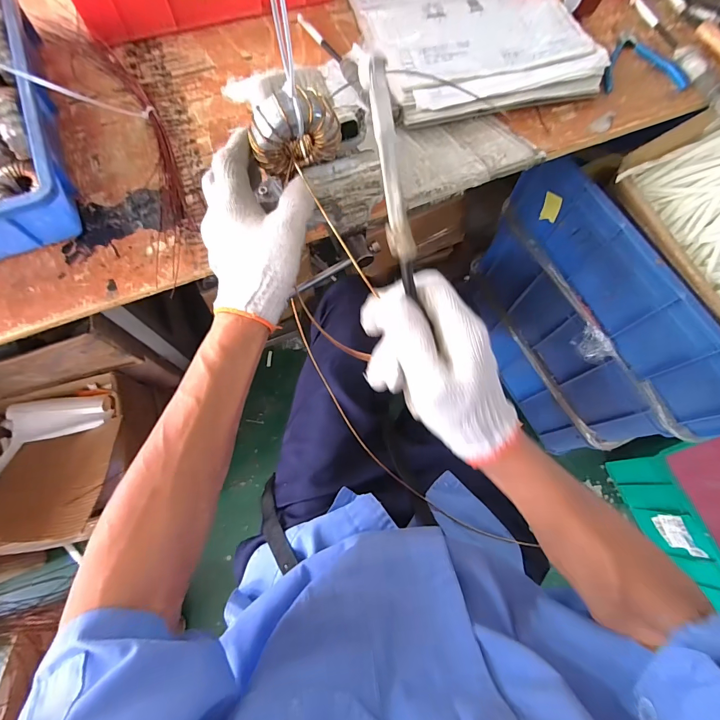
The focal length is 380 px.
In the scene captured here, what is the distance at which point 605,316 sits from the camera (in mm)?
724

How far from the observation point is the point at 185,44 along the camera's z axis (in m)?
0.585

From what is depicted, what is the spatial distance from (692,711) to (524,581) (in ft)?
0.516

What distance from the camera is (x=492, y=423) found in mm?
274

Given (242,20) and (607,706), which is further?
(242,20)

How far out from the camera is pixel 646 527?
1024mm

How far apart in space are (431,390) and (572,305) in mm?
644

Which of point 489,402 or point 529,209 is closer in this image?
point 489,402

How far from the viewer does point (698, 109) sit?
22.59 inches

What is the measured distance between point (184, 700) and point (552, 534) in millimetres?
279

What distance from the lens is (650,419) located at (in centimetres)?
73.4

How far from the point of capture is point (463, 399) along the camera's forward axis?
0.259 metres

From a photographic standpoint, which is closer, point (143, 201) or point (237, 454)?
point (143, 201)

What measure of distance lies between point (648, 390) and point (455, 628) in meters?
0.606

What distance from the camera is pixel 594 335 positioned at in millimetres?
737

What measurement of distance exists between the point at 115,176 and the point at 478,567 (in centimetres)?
63.1

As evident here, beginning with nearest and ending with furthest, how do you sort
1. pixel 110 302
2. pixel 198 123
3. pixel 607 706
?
pixel 607 706 → pixel 110 302 → pixel 198 123

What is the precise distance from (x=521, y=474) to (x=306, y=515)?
28.1 cm

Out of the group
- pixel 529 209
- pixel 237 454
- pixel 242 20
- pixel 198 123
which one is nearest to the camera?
pixel 198 123

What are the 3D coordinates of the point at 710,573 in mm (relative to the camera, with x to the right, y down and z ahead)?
(795, 485, 868)

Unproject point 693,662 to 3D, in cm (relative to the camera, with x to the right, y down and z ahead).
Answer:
(20.8, 18.9, 23.8)

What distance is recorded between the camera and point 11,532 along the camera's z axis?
2.534 ft

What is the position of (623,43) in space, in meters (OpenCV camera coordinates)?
(0.411, -0.495, 0.598)
